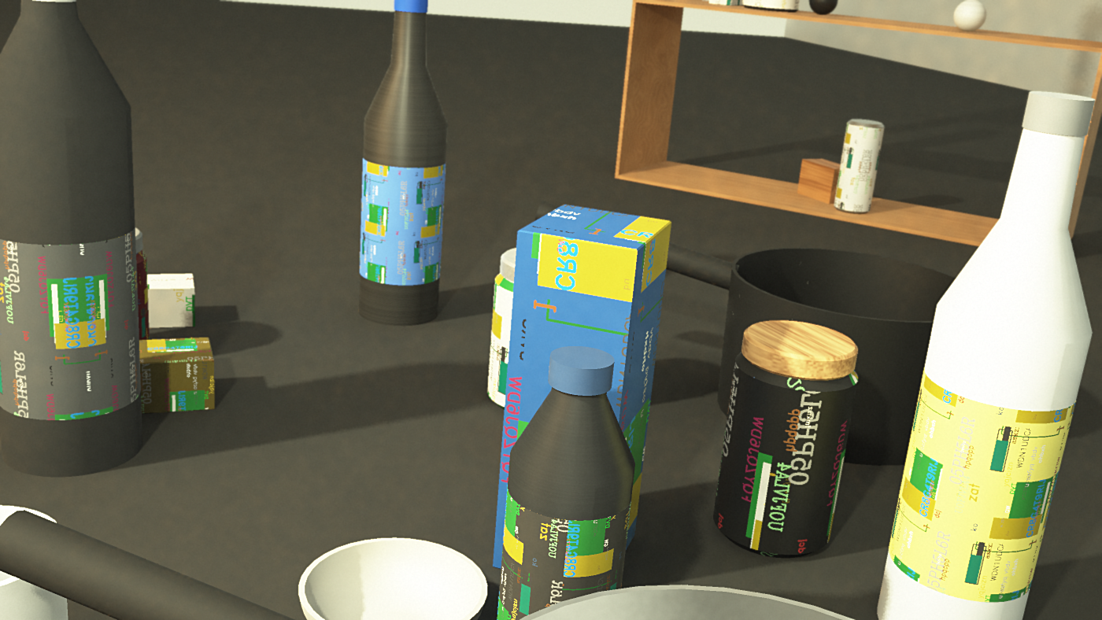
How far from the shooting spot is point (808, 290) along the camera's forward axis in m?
1.000

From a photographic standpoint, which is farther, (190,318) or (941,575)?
(190,318)

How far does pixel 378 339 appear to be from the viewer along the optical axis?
3.326ft

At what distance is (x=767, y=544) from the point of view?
69.2 centimetres

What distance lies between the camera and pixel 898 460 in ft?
2.771

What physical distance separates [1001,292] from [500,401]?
423 millimetres

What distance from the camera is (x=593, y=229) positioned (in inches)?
24.17

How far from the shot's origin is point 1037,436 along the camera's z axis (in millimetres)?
565

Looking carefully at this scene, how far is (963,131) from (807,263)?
1.919 meters

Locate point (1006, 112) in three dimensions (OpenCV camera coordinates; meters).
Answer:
(1.291, -0.561, 3.189)

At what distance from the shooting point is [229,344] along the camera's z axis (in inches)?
38.29

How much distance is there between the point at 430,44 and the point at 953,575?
10.955ft

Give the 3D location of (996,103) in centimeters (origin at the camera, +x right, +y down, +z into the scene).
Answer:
(134.5, -62.3, 339.2)

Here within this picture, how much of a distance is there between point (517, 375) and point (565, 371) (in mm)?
115

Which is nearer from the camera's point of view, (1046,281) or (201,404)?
(1046,281)

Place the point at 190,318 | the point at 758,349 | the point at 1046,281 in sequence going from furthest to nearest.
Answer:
the point at 190,318
the point at 758,349
the point at 1046,281

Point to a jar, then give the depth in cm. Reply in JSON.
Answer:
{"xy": [785, 437], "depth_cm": 67.0}

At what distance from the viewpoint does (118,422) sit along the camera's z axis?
73.7 cm
